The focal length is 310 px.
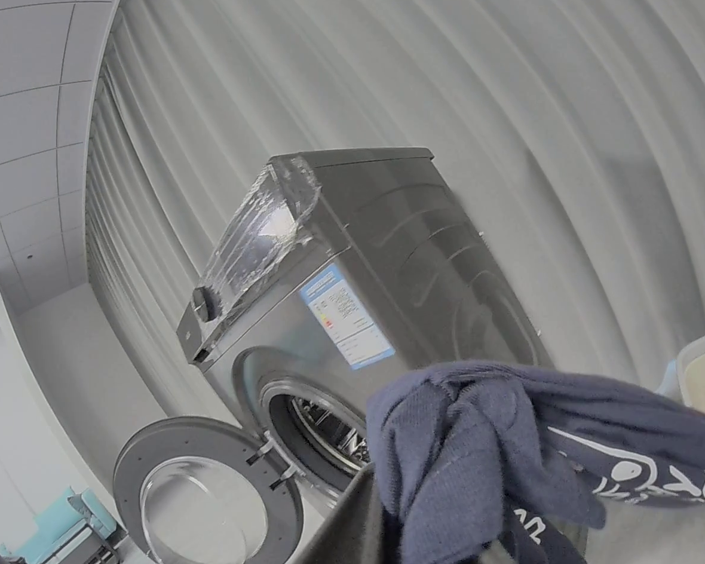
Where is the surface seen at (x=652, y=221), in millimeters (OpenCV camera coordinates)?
(669, -151, 505)

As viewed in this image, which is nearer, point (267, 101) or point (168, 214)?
point (267, 101)

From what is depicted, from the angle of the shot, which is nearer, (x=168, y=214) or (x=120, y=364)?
(x=168, y=214)

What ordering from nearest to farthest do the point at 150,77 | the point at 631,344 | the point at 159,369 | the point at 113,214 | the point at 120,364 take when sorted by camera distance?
the point at 631,344 → the point at 150,77 → the point at 113,214 → the point at 159,369 → the point at 120,364

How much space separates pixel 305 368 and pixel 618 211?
763mm

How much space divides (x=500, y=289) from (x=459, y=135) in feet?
1.385

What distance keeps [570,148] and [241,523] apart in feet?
3.753

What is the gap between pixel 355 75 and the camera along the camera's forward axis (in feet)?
2.437

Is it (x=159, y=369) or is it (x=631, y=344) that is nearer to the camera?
(x=631, y=344)

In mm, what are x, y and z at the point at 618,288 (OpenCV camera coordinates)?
(627, 7, 578)

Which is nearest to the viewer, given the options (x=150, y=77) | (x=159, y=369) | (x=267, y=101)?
(x=267, y=101)

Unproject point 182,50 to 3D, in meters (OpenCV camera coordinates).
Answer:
(-0.760, -0.998, 1.093)

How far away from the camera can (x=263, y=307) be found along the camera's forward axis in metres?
0.407

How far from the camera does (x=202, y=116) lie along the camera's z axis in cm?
113.6

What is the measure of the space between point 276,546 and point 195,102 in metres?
1.535

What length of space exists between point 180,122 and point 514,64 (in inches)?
52.07

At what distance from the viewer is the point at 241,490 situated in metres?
0.588

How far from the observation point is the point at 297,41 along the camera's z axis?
0.850 metres

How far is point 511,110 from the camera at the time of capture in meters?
0.576

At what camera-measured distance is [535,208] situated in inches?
26.58

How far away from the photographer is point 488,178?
0.710 metres

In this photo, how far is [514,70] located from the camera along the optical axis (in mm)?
573

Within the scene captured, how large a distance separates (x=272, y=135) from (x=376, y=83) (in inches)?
16.41
